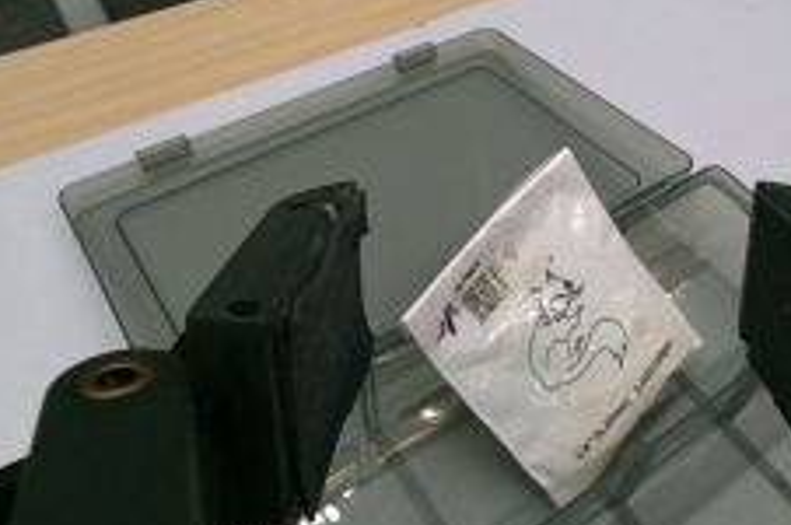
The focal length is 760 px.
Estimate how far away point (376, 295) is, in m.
0.27
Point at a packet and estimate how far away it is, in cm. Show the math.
Pixel: (547, 323)
Edges: (477, 232), (640, 415)
Size in pixels = sqrt((640 - 477)**2 + (415 - 232)**2) = 245 px
Physical size ~ 7.8 cm
Depth = focal length * physical size / size in pixels = 760 * 7.8 / 245 = 24.2 cm
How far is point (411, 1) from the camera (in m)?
0.41
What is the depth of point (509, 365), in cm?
22.2
